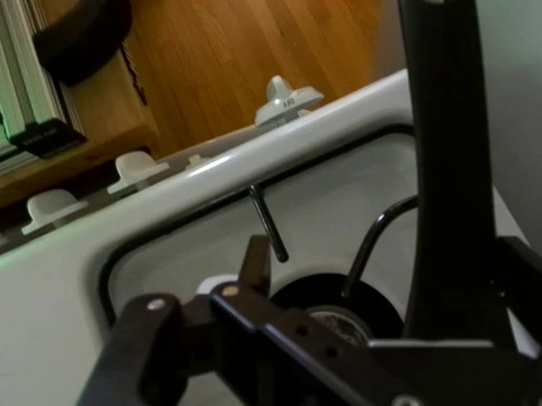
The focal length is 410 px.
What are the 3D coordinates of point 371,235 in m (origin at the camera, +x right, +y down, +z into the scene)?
(0.053, 0.018, 0.217)

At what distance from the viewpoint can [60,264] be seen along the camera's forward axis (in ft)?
0.90

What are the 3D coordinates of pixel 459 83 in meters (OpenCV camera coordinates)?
(0.072, -0.045, 0.153)

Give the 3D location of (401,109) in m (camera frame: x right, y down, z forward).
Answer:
(0.083, -0.060, 0.259)

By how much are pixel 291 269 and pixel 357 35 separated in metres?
1.25

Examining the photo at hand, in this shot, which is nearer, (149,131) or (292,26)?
(149,131)

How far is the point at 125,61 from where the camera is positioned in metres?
0.36

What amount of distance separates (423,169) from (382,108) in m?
0.11

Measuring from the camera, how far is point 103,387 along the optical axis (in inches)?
3.28

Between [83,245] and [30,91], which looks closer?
[83,245]

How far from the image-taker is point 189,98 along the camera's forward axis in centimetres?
136.3

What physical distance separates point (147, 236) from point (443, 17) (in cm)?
20.7

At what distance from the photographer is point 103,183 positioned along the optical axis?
15.03 inches

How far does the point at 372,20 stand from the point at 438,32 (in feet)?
4.36

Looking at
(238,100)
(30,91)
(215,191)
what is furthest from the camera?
(238,100)

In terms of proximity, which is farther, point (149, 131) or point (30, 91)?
point (149, 131)

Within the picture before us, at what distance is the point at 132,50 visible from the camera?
144.6 cm

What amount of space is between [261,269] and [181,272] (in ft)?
0.49

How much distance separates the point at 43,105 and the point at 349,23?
1.23 metres

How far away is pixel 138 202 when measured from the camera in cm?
27.5

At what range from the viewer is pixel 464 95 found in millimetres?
153

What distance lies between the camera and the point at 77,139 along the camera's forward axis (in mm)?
335

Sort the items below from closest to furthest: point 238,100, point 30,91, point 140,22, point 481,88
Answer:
point 481,88 < point 30,91 < point 238,100 < point 140,22
